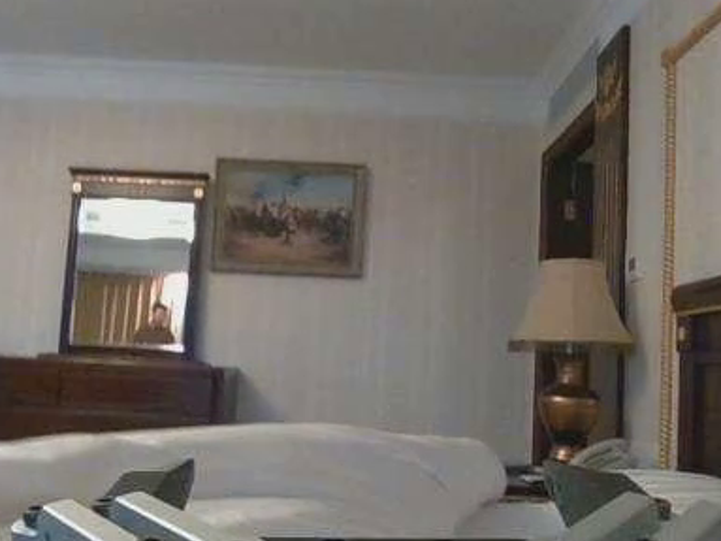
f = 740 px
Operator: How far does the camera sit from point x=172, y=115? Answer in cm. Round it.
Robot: approximately 391 centimetres
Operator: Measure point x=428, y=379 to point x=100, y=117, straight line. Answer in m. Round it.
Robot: approximately 2.20 metres
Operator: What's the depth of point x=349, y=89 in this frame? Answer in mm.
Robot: approximately 3960 millimetres
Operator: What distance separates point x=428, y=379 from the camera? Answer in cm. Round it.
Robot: approximately 376 centimetres
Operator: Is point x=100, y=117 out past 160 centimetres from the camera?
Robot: yes
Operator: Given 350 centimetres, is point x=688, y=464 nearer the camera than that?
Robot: yes
